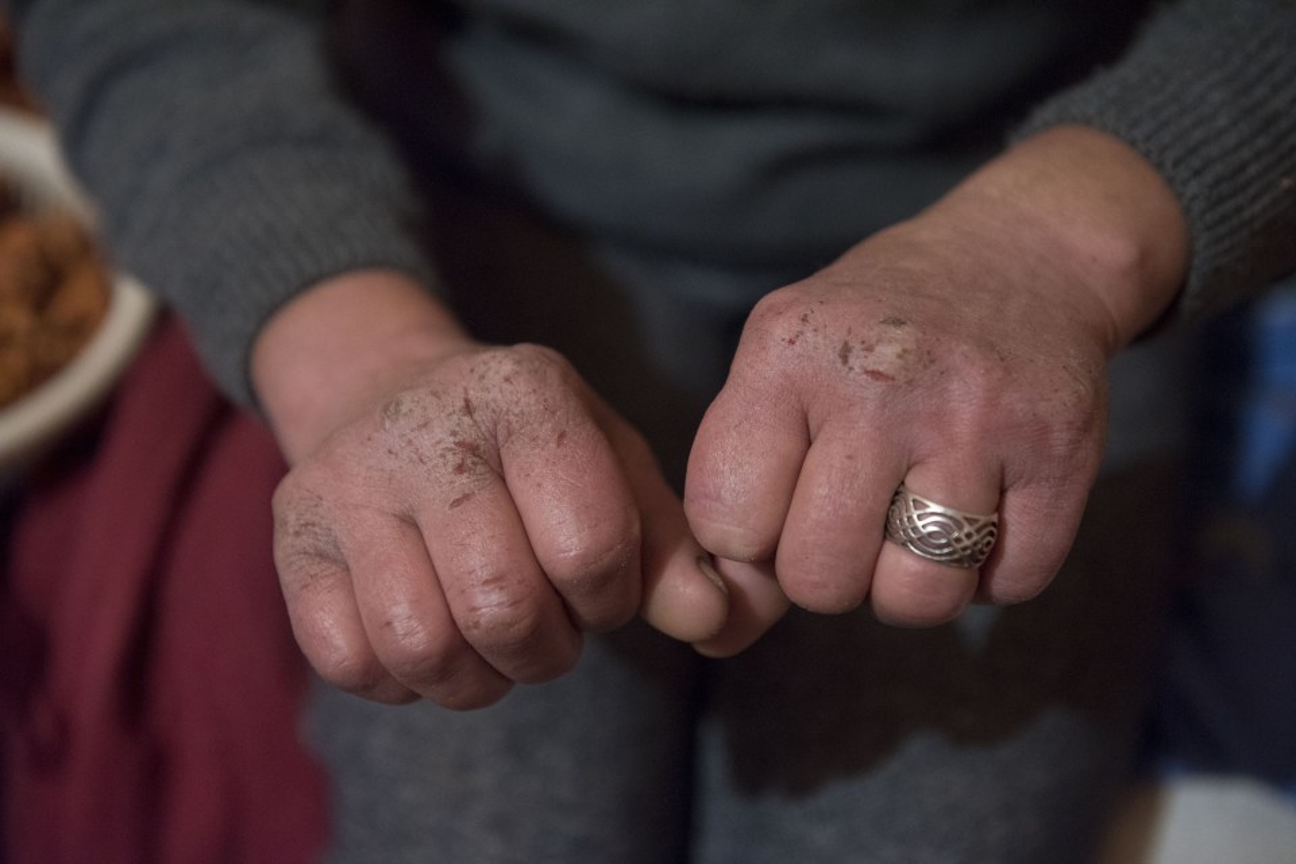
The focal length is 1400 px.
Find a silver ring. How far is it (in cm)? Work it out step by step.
Location: (941, 531)
Endpoints: (887, 513), (994, 547)
Apparent size = sqrt((994 - 887)**2 + (547 - 513)**2) = 112 px
Physical size ~ 2.1 cm
Depth = focal length * physical size / apparent size = 1400 * 2.1 / 112 = 26.2 cm
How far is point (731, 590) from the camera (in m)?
0.282
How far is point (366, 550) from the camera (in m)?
0.270
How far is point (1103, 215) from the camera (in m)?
0.313
